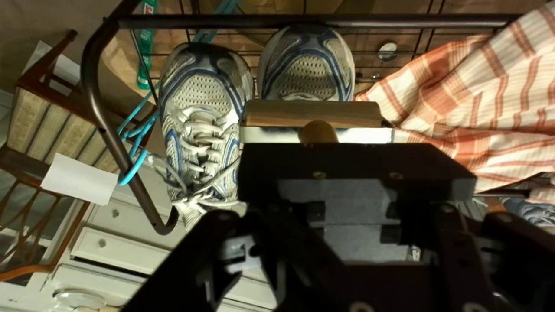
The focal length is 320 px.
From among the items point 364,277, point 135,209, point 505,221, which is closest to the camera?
point 364,277

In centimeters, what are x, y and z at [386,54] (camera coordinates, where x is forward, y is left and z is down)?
(66.6, -22.4, -21.5)

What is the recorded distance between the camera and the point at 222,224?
11.2 centimetres

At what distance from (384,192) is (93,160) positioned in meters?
1.637

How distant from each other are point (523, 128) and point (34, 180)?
6.015 feet

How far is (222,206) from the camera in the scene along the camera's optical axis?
394 millimetres

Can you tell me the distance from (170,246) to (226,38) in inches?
56.61

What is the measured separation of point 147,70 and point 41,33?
4.047ft

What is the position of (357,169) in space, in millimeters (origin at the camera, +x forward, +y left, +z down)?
(130, -32, 5)

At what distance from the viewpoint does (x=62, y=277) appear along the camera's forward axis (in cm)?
147.4

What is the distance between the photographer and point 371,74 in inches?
27.53

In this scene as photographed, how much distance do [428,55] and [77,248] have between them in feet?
5.680

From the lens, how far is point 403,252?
137mm

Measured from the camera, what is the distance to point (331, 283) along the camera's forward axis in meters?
0.077

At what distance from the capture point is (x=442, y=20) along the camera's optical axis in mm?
315

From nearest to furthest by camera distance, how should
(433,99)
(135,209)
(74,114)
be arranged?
(433,99) → (74,114) → (135,209)

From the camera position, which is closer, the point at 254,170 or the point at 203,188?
the point at 254,170

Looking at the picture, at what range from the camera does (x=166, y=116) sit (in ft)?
1.126

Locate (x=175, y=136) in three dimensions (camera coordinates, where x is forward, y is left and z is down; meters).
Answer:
(0.358, 0.117, -0.023)

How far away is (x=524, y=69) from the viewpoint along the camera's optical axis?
1.178 feet

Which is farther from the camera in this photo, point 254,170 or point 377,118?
point 377,118

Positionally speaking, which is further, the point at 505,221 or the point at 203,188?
the point at 203,188

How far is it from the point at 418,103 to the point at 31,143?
65.23 inches
